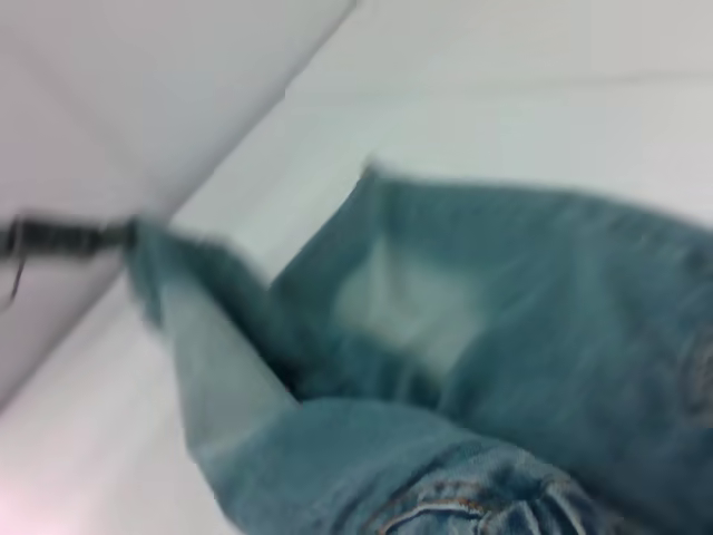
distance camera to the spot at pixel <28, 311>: 0.853 m.
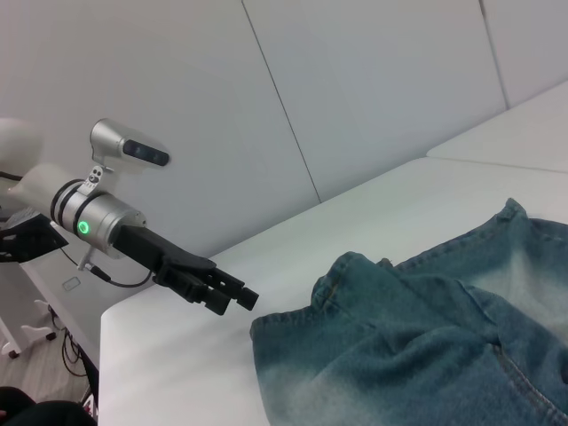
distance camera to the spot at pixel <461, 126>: 0.985 m.
